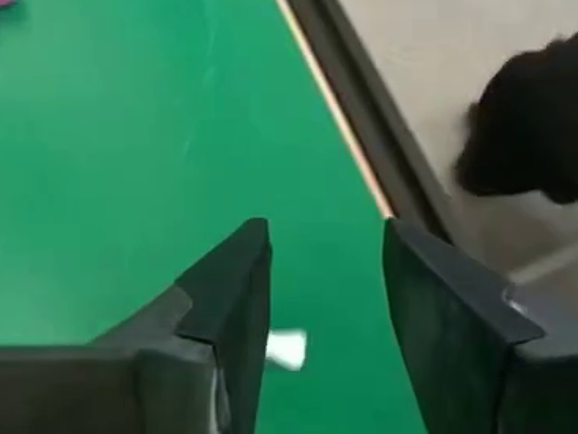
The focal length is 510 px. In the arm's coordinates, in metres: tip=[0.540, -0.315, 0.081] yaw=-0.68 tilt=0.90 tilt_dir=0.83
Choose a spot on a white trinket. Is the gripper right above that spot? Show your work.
White trinket: at (286, 346)
Spot straight below the gripper: (297, 313)
Offset right in the picture ≈ -0.003 m
Offset up in the picture ≈ -0.010 m
Picture right, in the arm's axes = (cos(yaw), sin(yaw)) = (cos(-0.68), sin(-0.68)) = (0.778, -0.629)
Picture up, in the arm's axes = (-sin(yaw), cos(yaw)) = (0.629, 0.778)
Move = offset right × picture right + offset up × picture up = -0.003 × (0.778, -0.629) + (-0.010) × (0.629, 0.778) = (-0.009, -0.006) m
Target = tip + move = (0.540, -0.315) + (-0.009, -0.006) = (0.531, -0.321) m
Distance to move = √((-0.009)² + (-0.006)²) = 0.011 m
Lined up (within 0.02 m)? 0.011 < 0.02, so yes
